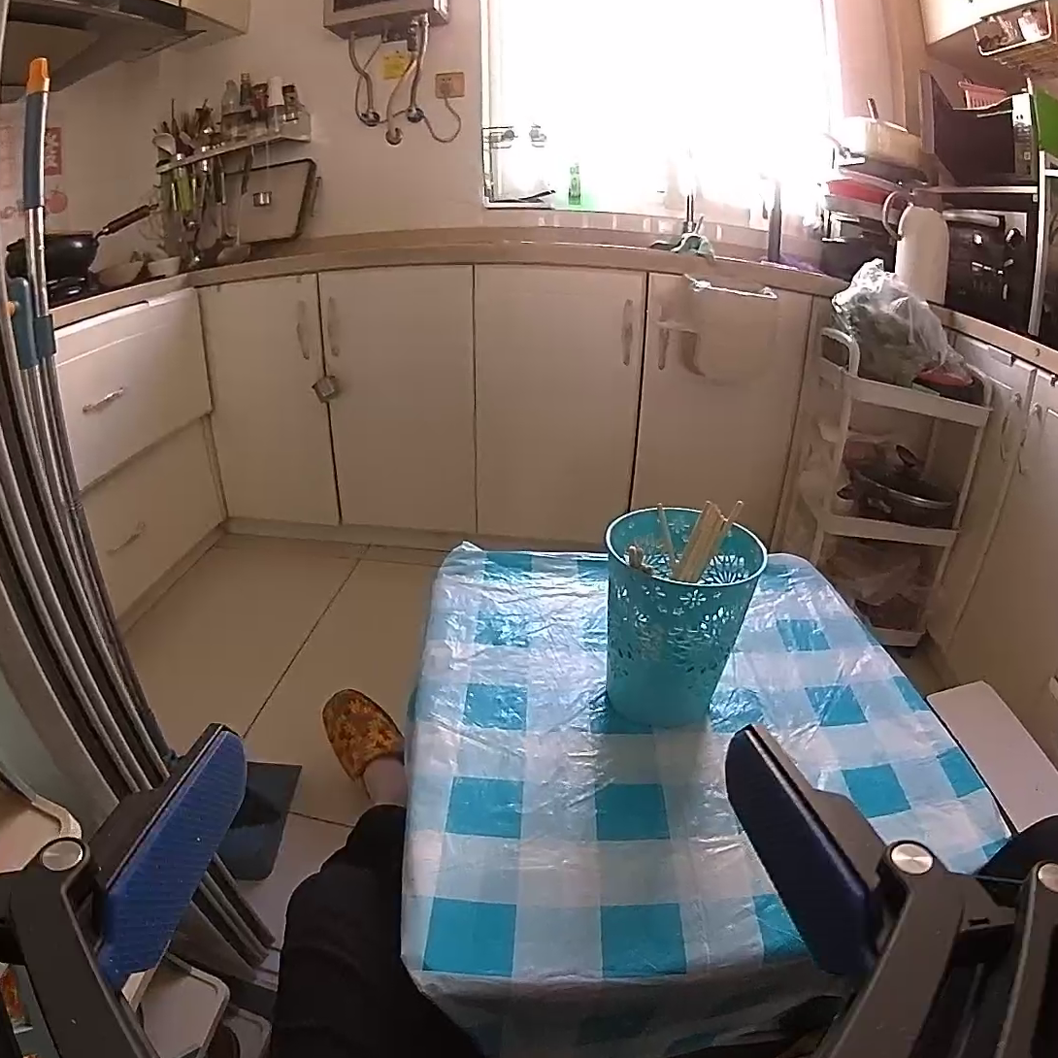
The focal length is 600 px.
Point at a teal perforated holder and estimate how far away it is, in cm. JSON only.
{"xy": [672, 621], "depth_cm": 43.2}
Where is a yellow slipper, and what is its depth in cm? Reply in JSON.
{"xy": [363, 728], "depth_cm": 93.3}
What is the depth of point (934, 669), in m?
1.059
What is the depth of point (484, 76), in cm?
133.5
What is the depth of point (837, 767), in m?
0.432
